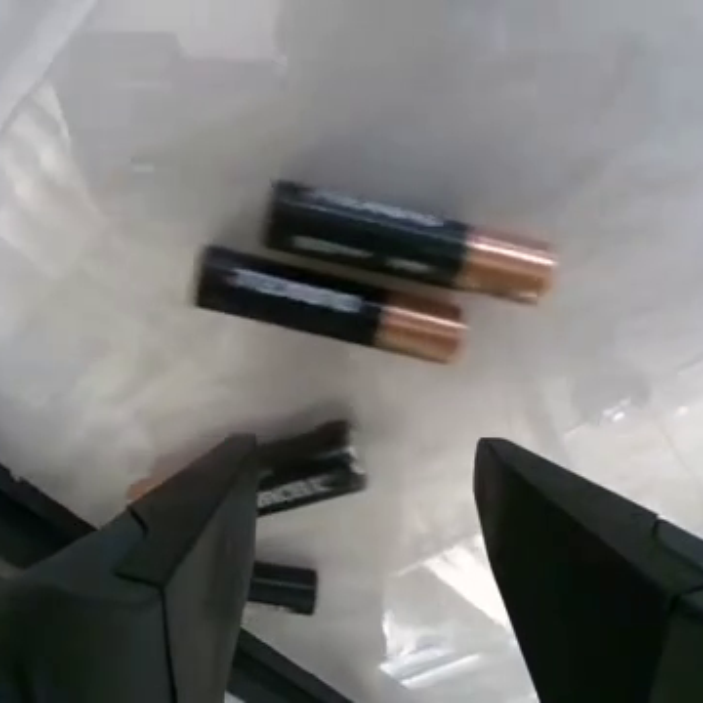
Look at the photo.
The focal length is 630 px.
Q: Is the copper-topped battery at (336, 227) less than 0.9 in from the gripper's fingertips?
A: nope
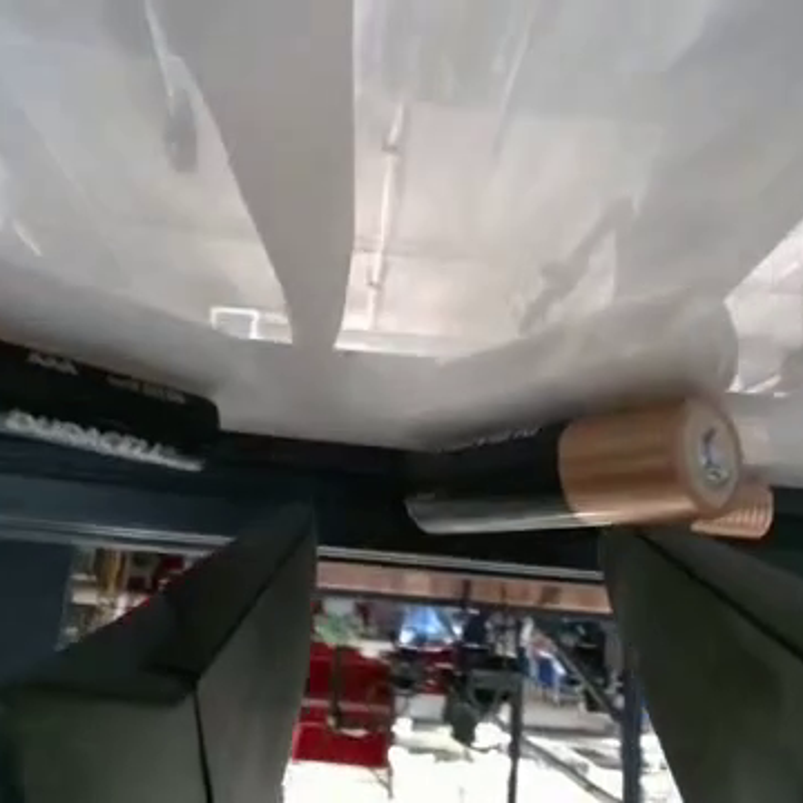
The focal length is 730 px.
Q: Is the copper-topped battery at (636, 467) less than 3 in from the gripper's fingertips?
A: yep
